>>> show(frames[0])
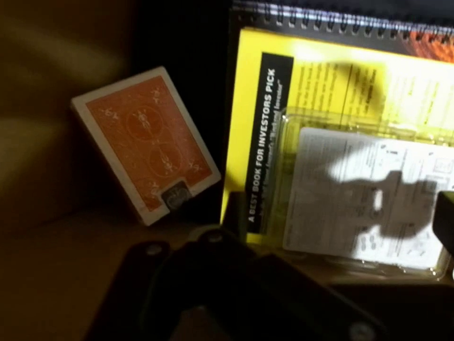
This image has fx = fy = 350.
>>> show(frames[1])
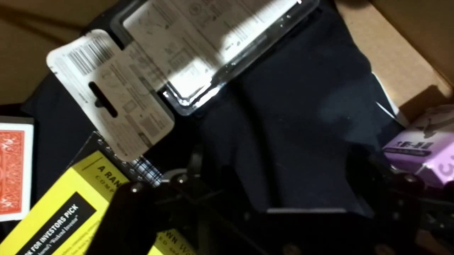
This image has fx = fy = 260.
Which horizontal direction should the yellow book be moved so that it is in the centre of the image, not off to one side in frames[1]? right
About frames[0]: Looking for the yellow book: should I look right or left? right
